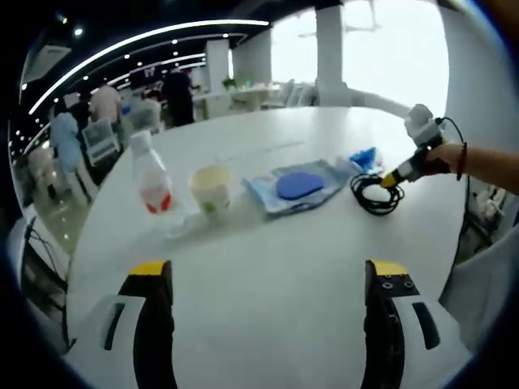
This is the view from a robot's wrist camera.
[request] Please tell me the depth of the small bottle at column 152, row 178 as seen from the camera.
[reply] roughly 0.187m
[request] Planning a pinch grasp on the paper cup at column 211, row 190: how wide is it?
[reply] roughly 0.054m
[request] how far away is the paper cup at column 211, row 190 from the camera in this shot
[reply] roughly 0.229m
